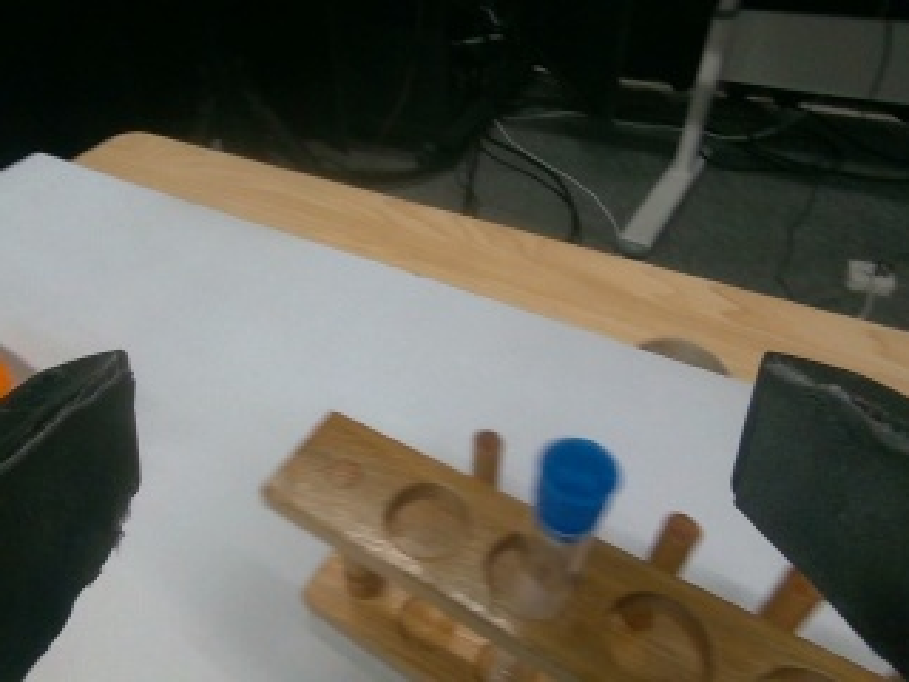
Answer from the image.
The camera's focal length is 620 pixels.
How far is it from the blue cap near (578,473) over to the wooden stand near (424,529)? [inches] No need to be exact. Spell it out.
two inches

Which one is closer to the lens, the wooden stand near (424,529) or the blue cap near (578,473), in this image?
the blue cap

